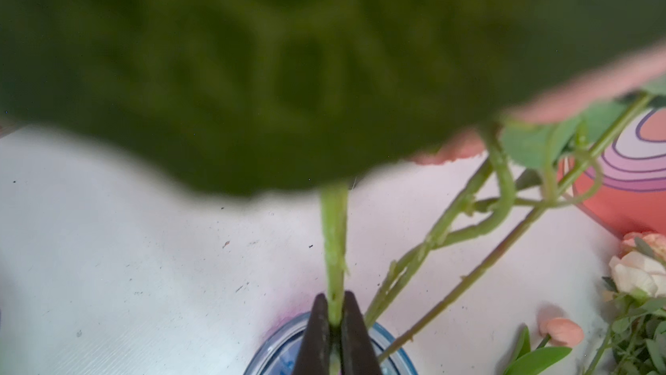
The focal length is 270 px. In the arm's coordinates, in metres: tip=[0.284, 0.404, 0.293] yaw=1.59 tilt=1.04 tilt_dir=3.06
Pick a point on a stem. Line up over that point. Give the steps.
Stem: pixel (332, 226)
Going straight down, the gripper lands at: (327, 308)
Error right in the picture ≈ -0.004 m
Error up in the picture ≈ 0.017 m
Picture right, in the arm's axes = (cos(yaw), sin(yaw)) = (cos(1.59), sin(1.59)) = (-0.019, 1.000)
Picture up, in the arm's axes = (-sin(yaw), cos(yaw)) = (-1.000, -0.019)
Move = error right × picture right + error up × picture up = -0.004 × (-0.019, 1.000) + 0.017 × (-1.000, -0.019) = (-0.017, -0.004) m
New position = tip + move = (0.284, 0.404) + (-0.017, -0.004) = (0.267, 0.400) m
Distance to move = √((-0.017)² + (-0.004)²) = 0.017 m
Already lined up (within 0.02 m)? 0.017 < 0.02, so yes
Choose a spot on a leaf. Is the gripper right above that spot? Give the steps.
Leaf: pixel (533, 362)
Going straight down, the gripper lands at: (327, 308)
Error right in the picture ≈ 0.307 m
Error up in the picture ≈ -0.037 m
Picture right, in the arm's axes = (cos(yaw), sin(yaw)) = (cos(1.59), sin(1.59)) = (-0.019, 1.000)
Picture up, in the arm's axes = (-sin(yaw), cos(yaw)) = (-1.000, -0.019)
Move = error right × picture right + error up × picture up = 0.307 × (-0.019, 1.000) + (-0.037) × (-1.000, -0.019) = (0.031, 0.308) m
New position = tip + move = (0.284, 0.404) + (0.031, 0.308) = (0.315, 0.712) m
Distance to move = √(0.031² + 0.308²) = 0.310 m
Lined up (within 0.02 m)? 0.310 ≥ 0.02, so no
